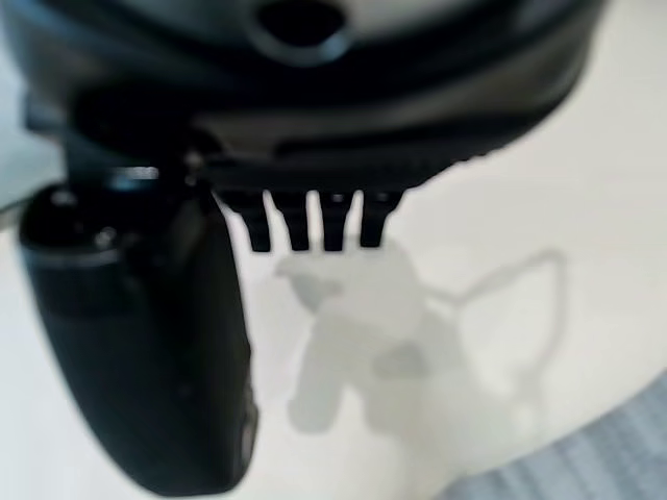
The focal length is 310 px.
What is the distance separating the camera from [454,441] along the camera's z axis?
243 millimetres

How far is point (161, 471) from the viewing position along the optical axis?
8.1 cm

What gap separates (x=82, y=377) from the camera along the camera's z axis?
0.218 ft

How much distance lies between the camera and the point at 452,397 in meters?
0.244

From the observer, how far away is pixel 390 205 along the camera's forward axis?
0.121m

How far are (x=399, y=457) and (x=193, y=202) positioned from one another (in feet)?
0.822

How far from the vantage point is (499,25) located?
46 millimetres

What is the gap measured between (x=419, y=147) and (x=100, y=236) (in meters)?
0.063

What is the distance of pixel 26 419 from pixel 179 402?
0.921 feet

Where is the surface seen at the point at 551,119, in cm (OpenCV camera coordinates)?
(17.6, -11.3, 25.1)

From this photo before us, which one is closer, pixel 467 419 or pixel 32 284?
pixel 32 284

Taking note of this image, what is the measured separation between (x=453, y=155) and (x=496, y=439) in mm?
259

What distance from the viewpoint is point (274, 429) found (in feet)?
0.759

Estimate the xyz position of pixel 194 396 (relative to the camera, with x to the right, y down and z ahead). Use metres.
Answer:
(-0.033, 0.033, 0.076)

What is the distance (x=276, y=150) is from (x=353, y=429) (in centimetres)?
23.2

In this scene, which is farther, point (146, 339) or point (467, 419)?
point (467, 419)

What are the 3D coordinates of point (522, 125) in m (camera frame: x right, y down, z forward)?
(0.037, -0.027, 0.062)

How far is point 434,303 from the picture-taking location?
24.5 cm

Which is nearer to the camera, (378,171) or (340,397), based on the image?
(378,171)

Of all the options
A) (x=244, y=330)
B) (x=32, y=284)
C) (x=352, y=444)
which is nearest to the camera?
(x=32, y=284)

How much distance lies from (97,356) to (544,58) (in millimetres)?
100

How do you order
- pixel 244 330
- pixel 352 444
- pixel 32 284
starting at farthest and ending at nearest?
pixel 352 444 → pixel 244 330 → pixel 32 284

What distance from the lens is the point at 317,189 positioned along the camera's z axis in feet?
0.255
